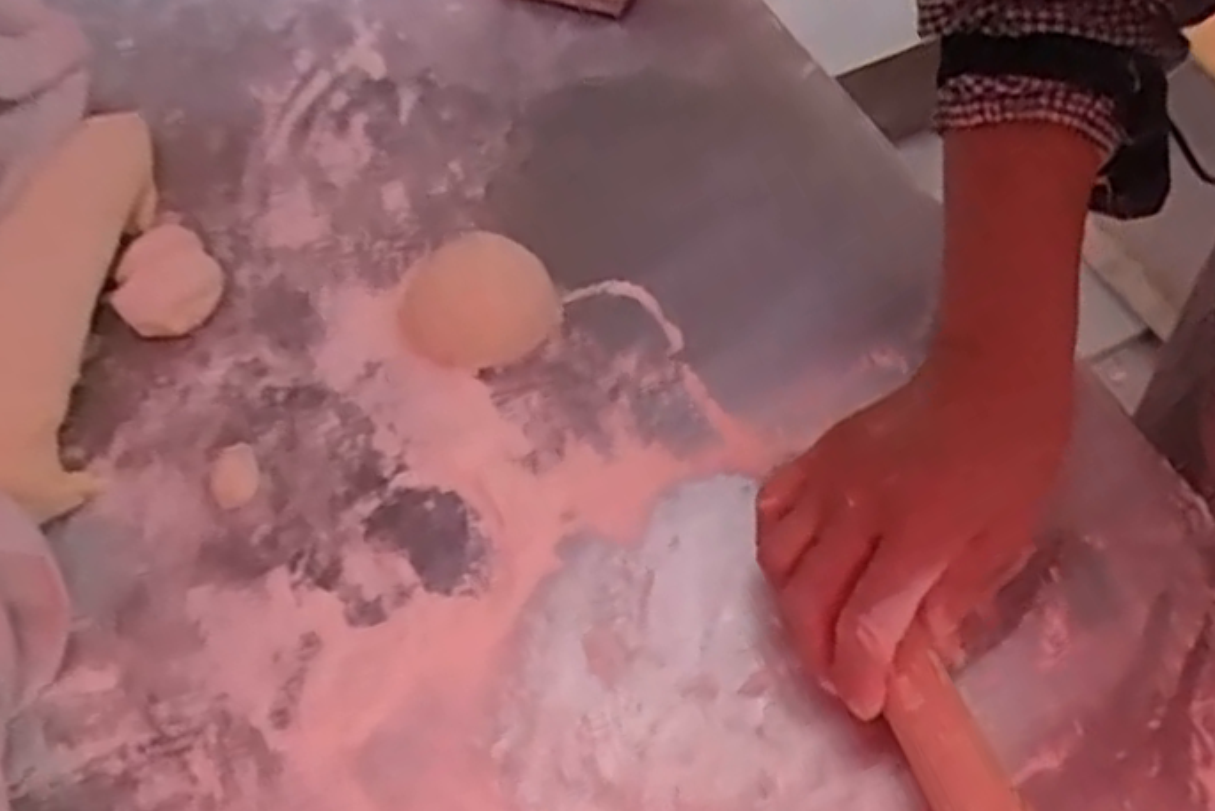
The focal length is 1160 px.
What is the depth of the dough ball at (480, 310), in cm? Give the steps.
Edges: (398, 302), (561, 302)
True span ≈ 7.2 cm
Span in pixels = 561 - 398 = 163 px
Depth = focal length * true span / span in pixels = 1160 * 7.2 / 163 = 51.2 cm
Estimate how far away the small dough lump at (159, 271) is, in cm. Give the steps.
Edges: (117, 315), (205, 247)
True span ≈ 5.0 cm
Span in pixels = sqrt((205 - 117)^2 + (315 - 247)^2) = 111 px
Depth = focal length * true span / span in pixels = 1160 * 5.0 / 111 = 52.3 cm
